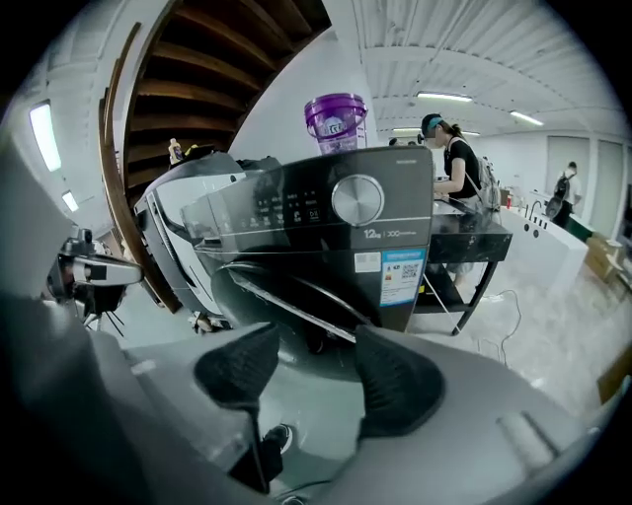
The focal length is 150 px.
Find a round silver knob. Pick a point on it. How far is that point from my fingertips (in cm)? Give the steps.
Where the fingertips would meet: at (308, 323), depth ≈ 10.7 cm
Round silver knob: at (357, 200), depth ≈ 17.3 cm
Forward = object depth - fingertip depth = 17.3 - 10.7 = 6.6 cm
Right of the fingertips ≈ 5.6 cm
Down from the fingertips ≈ -11.7 cm
Straight-line distance = √(forward² + right² + down²) = √(6.6² + 5.6² + (-11.7)²) = 14.6 cm
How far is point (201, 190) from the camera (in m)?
0.53
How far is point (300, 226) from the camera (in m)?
0.22
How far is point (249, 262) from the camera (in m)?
0.26
